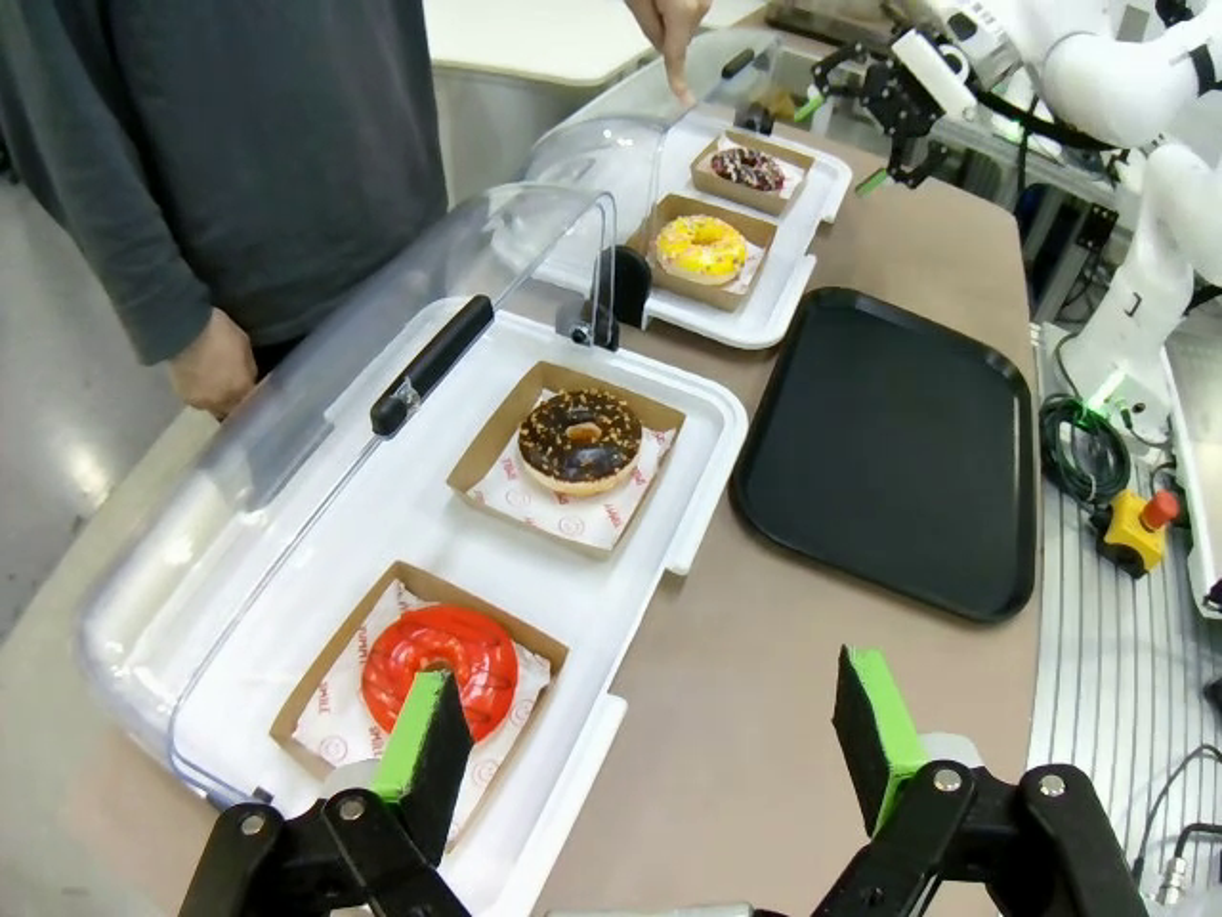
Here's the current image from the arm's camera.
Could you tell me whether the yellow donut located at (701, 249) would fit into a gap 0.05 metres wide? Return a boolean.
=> False
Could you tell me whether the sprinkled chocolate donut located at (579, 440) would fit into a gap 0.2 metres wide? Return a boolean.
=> True
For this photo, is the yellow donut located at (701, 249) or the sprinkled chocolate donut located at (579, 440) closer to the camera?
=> Closer: the sprinkled chocolate donut
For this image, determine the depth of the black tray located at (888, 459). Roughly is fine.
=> It's about 57 centimetres away.
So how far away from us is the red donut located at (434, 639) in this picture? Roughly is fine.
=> 40 centimetres or so.
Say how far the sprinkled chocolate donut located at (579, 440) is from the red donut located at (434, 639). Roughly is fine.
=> Roughly 19 centimetres in a straight line.
